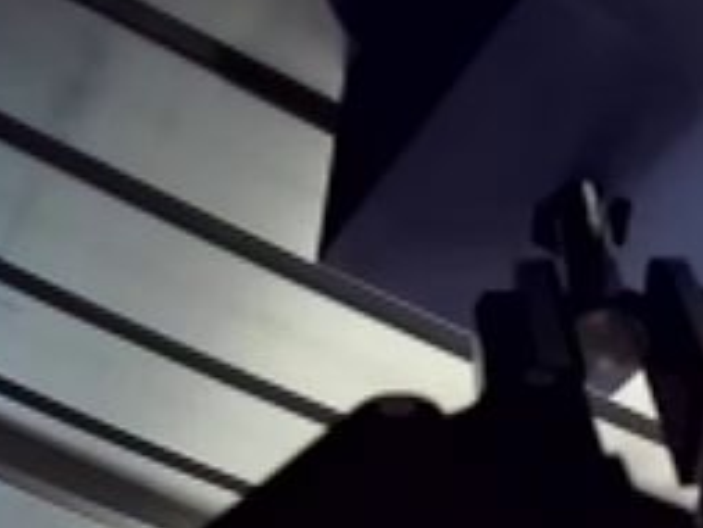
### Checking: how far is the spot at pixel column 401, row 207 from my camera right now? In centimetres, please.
19.9 centimetres, roughly.

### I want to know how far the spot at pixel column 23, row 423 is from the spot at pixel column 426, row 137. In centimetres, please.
Approximately 22.7 centimetres.

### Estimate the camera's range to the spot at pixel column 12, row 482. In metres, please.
The depth is 0.359 metres.

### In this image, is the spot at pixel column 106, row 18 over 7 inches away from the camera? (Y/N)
Y

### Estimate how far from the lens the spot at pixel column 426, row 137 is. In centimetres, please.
It's about 18.9 centimetres away.

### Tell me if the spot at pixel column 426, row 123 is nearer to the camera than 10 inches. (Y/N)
Y

